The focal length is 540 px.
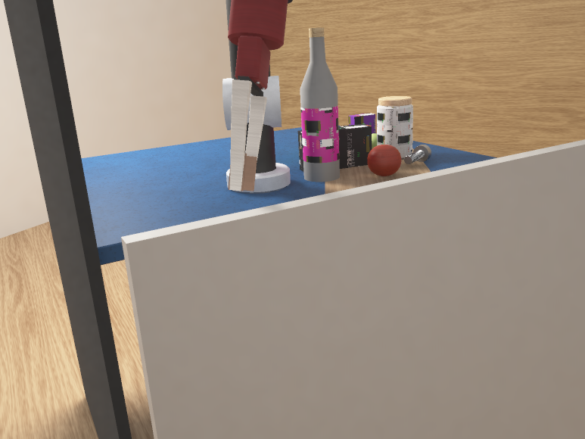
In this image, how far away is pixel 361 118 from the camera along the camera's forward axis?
1425 mm

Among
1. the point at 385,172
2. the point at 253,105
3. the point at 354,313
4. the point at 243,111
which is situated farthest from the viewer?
the point at 385,172

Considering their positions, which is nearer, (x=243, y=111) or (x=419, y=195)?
(x=243, y=111)

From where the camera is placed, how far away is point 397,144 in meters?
1.253

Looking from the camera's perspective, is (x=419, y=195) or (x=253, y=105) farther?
(x=253, y=105)

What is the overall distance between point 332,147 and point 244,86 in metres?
0.560

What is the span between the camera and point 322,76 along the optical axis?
1063 millimetres

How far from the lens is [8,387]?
5.768 ft

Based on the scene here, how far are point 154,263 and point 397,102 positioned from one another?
2.900 feet

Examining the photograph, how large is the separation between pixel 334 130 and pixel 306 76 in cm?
12.0

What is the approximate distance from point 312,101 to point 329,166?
137 mm

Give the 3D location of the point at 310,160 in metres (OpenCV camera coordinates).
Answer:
(0.037, -0.122, 1.113)

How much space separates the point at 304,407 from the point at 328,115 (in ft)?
2.074

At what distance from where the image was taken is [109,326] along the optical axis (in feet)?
2.805

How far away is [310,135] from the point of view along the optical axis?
1095mm

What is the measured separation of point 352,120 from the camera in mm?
1426

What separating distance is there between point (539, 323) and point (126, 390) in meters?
1.334

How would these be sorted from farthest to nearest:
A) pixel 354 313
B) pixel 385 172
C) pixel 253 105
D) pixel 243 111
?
1. pixel 385 172
2. pixel 253 105
3. pixel 354 313
4. pixel 243 111

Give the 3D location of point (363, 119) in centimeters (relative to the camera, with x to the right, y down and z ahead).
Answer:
(18.8, -26.5, 142.8)

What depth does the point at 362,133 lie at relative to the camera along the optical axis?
120.9 cm

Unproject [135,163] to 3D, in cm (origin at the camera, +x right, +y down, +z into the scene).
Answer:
(-40.3, -14.5, 139.5)

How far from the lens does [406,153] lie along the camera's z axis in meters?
1.266
